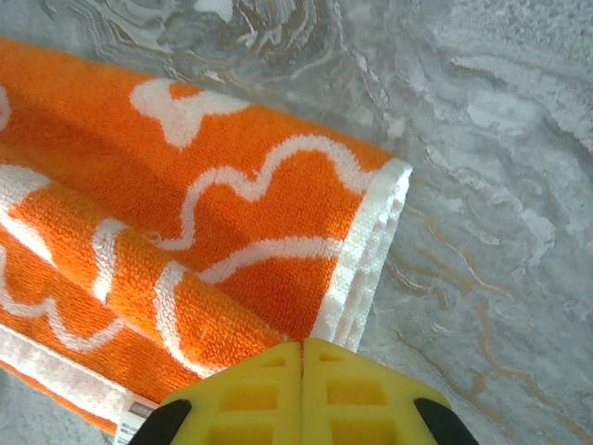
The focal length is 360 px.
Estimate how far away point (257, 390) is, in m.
0.072
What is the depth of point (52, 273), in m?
0.161
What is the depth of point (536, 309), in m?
0.121
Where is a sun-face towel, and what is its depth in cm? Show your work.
Pixel: (190, 227)
Edge pixels: (135, 393), (209, 90)
Apparent span = sqrt((209 - 135)^2 + (393 - 90)^2) = 312 px
Physical span: about 12.4 cm
Distance = focal length * physical span / apparent span = 360 * 12.4 / 312 = 14.3 cm
